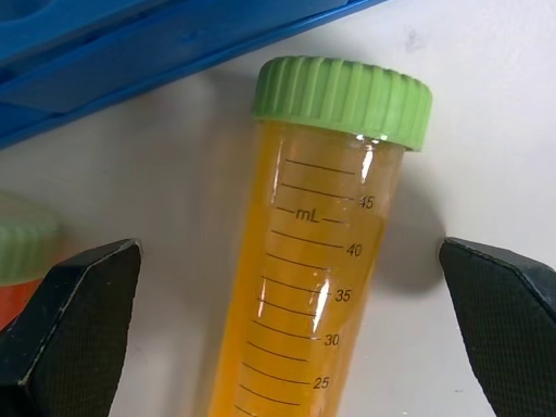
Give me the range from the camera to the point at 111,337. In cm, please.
It's roughly 8.1 cm from the lens.

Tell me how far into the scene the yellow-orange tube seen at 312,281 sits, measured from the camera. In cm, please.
Its depth is about 8.6 cm.

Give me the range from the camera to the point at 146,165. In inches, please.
Somewhere near 4.1 in.

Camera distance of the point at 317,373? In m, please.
Looks like 0.089 m.

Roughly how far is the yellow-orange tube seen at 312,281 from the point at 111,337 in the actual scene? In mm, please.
roughly 40 mm

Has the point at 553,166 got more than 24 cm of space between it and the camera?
nope

